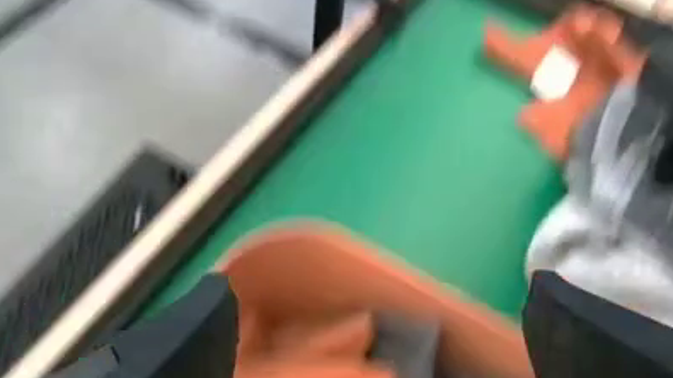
[request] How far is the spot at (189, 227) from where the picture was taken?
[reply] 0.43 metres
[request] Farther one, the spot at (212, 62) or the spot at (433, 205)?
[reply] the spot at (212, 62)
[request] Can you tell if the spot at (89, 29) is closer to the camera than the spot at (500, 232)? Answer yes or no.
[reply] no
[request] depth of the spot at (0, 111)
[reply] 1.66 metres
[request] What distance is there between the spot at (89, 29) and the spot at (43, 191)?
[reply] 0.69 metres
[request] Estimate depth: the spot at (43, 191).
[reply] 1.51 metres
[request] Tell me the distance between the spot at (212, 62) and the spot at (433, 205).
[reply] 1.55 metres
